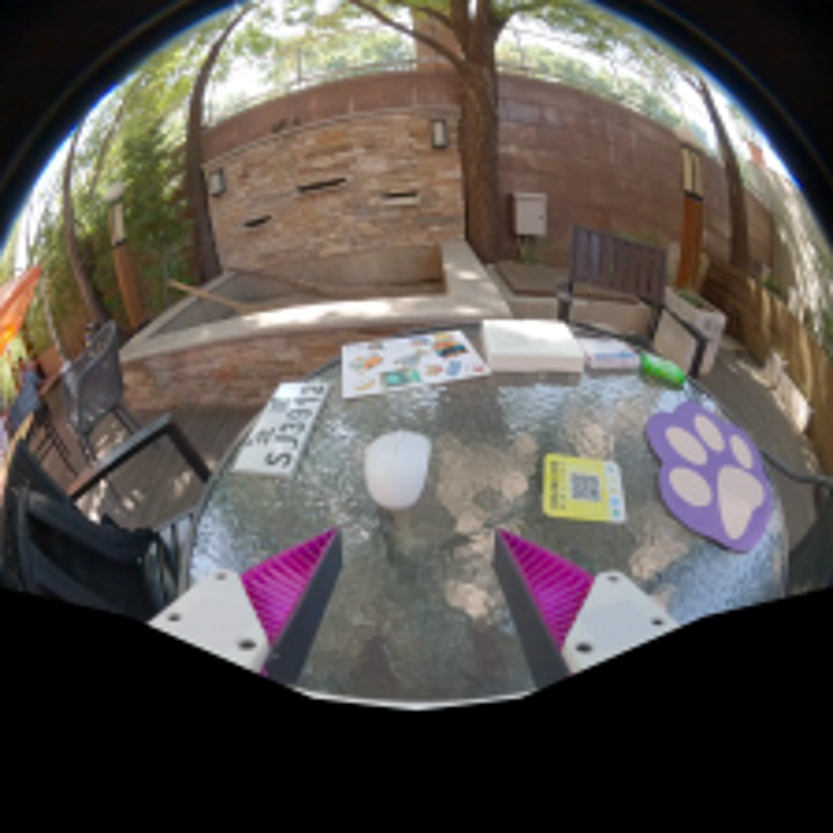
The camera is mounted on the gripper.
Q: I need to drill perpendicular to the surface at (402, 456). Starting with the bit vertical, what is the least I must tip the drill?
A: About 2 deg.
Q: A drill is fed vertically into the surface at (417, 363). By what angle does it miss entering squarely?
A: About 2 deg.
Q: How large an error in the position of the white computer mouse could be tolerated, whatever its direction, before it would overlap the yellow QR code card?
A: About 4.6 inches.
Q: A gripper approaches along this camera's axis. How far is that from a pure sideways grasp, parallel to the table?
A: About 40 deg.
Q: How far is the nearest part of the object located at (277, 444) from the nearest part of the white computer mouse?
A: About 3.4 inches.
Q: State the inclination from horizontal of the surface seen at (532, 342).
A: About 1 deg.
